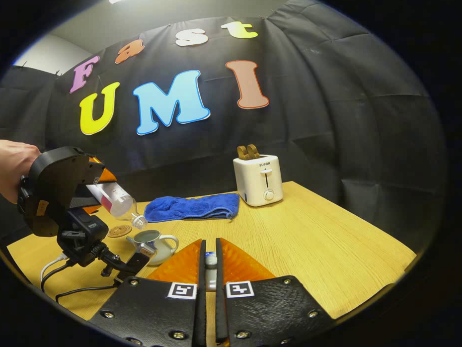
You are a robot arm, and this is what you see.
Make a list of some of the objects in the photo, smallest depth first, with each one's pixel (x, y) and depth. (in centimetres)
- white ceramic mug: [153, 238]; 27.0 cm
- round wooden coaster: [120, 230]; 41.2 cm
- white toaster: [259, 180]; 44.4 cm
- blue towel: [225, 205]; 44.6 cm
- colorful letter: [252, 97]; 62.0 cm
- colorful letter: [184, 90]; 62.9 cm
- colorful letter: [89, 126]; 66.5 cm

